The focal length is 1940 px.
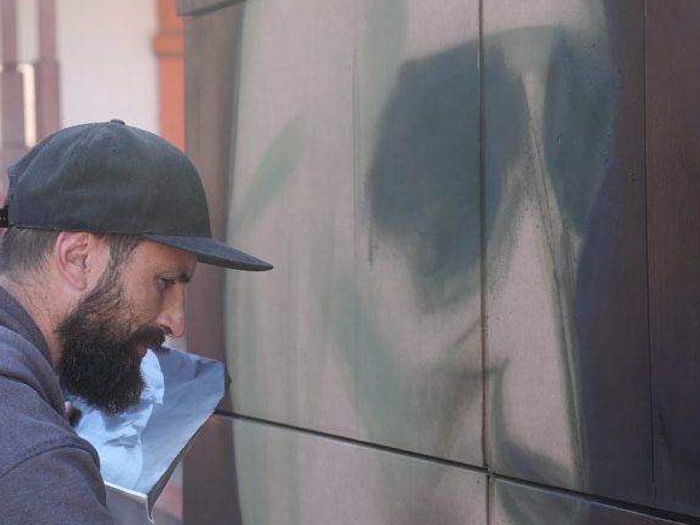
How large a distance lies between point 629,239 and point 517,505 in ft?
1.49

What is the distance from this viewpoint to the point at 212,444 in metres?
3.65

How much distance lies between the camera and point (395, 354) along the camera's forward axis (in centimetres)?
292

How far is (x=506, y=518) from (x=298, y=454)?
2.41 feet

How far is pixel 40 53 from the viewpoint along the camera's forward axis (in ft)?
33.8

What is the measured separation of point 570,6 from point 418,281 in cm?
57

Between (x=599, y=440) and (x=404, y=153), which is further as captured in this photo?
(x=404, y=153)

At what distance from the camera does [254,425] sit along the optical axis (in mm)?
3463

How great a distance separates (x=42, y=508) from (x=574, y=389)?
72 cm

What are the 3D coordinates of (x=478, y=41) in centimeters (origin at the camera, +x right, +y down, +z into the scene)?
(17, -30, 267)

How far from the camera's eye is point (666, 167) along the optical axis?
2.24 metres

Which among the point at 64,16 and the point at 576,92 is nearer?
the point at 576,92

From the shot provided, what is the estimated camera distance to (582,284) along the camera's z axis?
2421 mm

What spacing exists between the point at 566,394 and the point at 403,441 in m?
0.50

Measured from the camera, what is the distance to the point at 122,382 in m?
2.40

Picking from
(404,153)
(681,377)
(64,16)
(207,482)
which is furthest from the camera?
(64,16)

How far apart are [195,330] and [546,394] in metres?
1.38

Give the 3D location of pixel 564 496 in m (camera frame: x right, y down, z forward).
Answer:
(0.27, 0.30, 2.48)

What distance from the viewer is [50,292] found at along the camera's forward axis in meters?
2.35

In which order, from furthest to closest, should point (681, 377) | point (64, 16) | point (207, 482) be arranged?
point (64, 16), point (207, 482), point (681, 377)

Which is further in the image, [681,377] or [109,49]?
[109,49]

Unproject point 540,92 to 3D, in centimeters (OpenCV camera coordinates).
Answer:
(24, -22, 252)

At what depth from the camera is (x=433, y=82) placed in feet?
9.18
